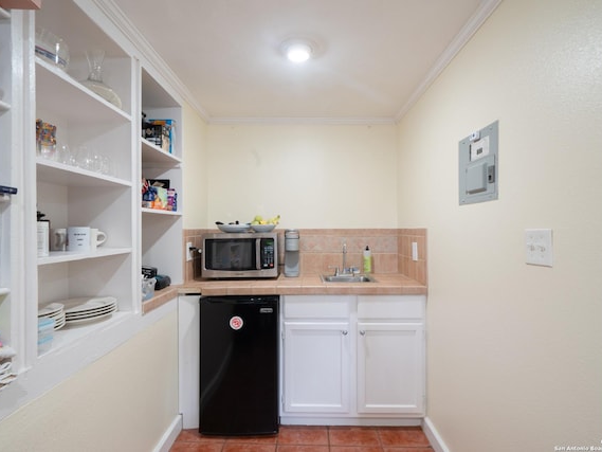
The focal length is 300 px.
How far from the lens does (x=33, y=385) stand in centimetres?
93

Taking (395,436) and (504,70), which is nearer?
(504,70)

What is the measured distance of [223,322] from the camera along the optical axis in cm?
190

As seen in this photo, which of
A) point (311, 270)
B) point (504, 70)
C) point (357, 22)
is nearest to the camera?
point (504, 70)

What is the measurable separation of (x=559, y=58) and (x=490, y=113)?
1.12 ft

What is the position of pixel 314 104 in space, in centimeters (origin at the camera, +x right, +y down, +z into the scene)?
(11, -92, 223)

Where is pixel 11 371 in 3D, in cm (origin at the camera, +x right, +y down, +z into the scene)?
(-81, 40, 84)

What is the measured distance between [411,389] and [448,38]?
2.05 metres

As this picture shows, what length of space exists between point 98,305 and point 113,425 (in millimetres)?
526

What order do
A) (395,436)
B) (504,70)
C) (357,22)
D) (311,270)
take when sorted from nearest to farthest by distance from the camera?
(504,70) → (357,22) → (395,436) → (311,270)

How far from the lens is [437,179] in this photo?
1.75 metres

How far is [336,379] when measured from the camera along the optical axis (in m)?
1.96

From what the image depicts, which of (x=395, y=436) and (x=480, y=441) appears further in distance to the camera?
(x=395, y=436)

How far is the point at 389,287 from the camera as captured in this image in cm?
193

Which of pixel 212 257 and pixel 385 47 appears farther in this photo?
pixel 212 257

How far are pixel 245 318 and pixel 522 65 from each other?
183 centimetres

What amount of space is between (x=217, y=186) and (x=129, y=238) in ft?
3.98

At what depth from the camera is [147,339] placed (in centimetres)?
159

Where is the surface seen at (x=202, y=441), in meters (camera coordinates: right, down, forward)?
(-0.62, 1.36, 1.88)

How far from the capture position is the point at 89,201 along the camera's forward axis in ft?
4.83

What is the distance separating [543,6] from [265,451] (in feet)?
8.01

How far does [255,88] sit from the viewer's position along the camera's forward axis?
6.56ft

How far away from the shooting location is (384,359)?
1949 millimetres
